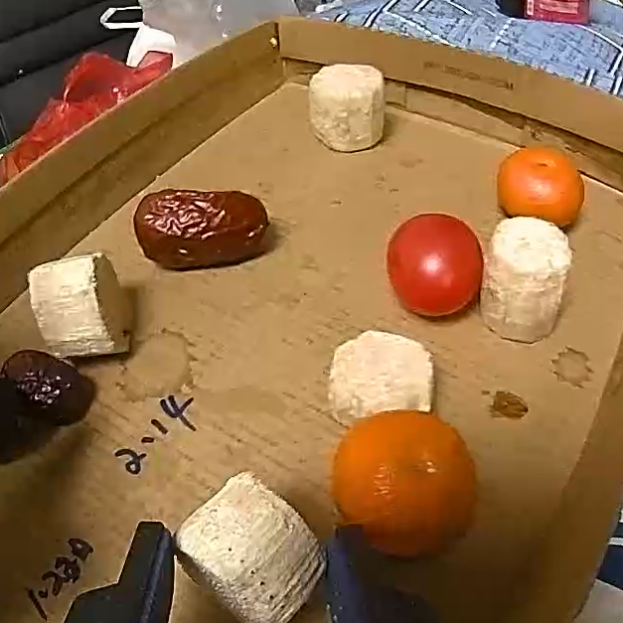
Looking from the red date at pixel column 203, row 227 in the image, is the white chunk at pixel column 249, row 550 up or down?
Answer: down
Direction check: does moving the red date at pixel column 203, row 227 to the tomato at pixel column 432, row 263 mean going left or right in the image?
Answer: right
For the white chunk at pixel column 249, row 550 to reach the tomato at pixel column 432, row 263, which depth direction relative to the camera is needed: farther or closer?
Answer: farther
